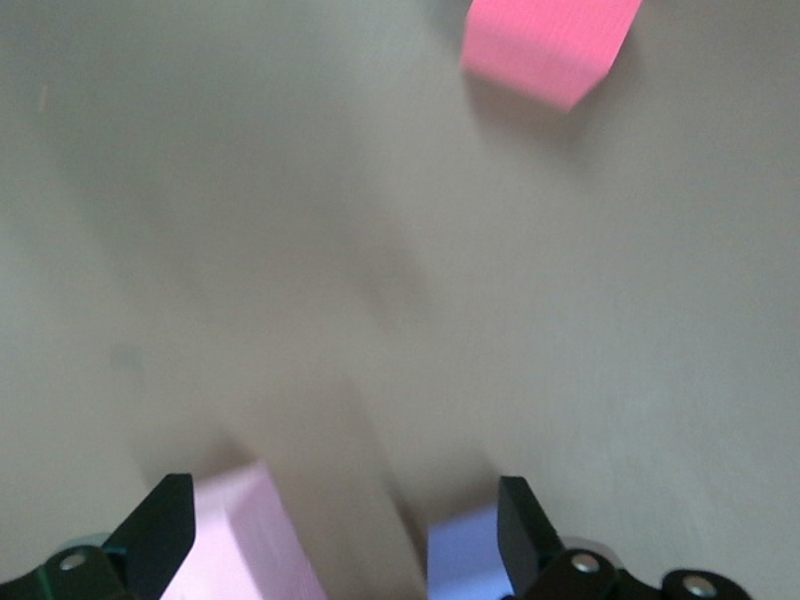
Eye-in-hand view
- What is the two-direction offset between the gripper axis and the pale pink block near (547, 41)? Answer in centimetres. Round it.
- right: 8 centimetres, up: 16 centimetres
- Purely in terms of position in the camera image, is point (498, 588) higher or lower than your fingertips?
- lower
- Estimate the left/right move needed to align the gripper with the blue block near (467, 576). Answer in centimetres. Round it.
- right: 5 centimetres
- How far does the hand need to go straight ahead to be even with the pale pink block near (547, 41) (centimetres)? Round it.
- 5 centimetres
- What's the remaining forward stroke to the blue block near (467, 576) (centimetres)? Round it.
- 7 centimetres
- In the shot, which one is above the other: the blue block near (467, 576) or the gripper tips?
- the gripper tips
